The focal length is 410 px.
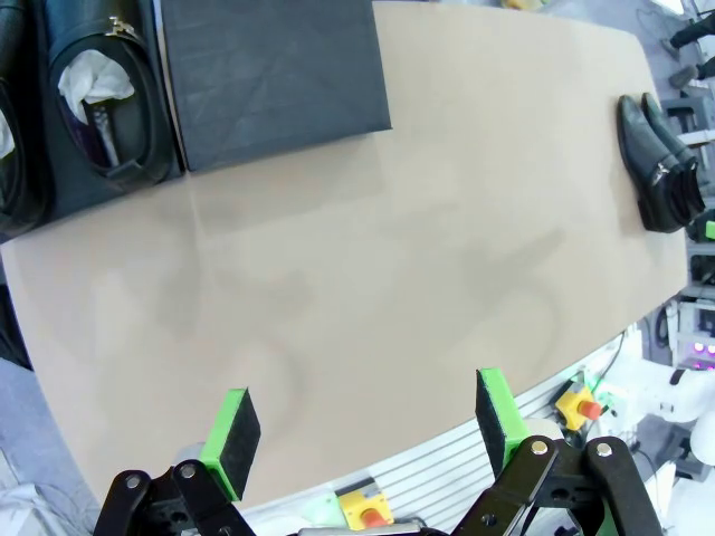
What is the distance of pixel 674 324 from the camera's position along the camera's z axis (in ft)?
6.78

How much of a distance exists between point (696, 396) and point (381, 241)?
69.7 centimetres

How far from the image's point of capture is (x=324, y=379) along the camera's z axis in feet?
1.54

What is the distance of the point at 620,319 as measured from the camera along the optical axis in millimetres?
647

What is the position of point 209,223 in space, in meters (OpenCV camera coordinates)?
(-0.164, -0.055, 0.418)

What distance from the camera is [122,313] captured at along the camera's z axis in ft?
1.28

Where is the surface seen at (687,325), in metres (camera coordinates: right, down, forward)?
(2.130, 0.332, 2.017)

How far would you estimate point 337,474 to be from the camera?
484mm

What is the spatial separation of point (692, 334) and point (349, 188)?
8.752 ft

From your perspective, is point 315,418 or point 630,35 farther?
point 630,35

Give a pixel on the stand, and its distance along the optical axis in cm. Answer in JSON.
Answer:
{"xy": [274, 78], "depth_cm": 35.6}

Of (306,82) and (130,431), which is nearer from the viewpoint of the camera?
(306,82)

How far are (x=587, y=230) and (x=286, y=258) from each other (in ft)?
1.59

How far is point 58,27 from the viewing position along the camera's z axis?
0.21 meters

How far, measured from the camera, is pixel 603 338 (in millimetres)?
633

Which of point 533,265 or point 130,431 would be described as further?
point 533,265

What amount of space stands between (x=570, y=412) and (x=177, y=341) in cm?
74.3

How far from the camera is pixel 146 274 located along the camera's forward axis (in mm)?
398
